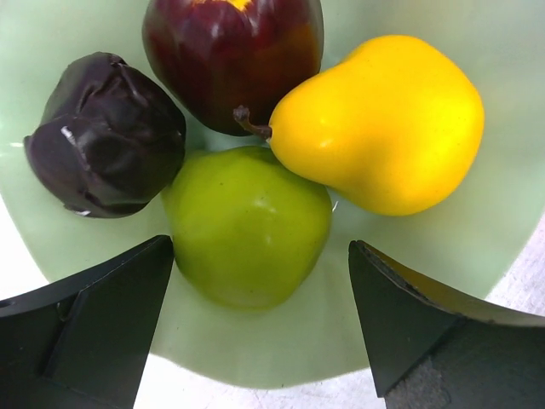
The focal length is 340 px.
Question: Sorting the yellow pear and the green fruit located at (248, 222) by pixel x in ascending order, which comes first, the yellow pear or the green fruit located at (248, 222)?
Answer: the green fruit

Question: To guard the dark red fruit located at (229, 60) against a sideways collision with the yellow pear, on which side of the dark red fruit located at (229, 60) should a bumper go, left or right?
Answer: right

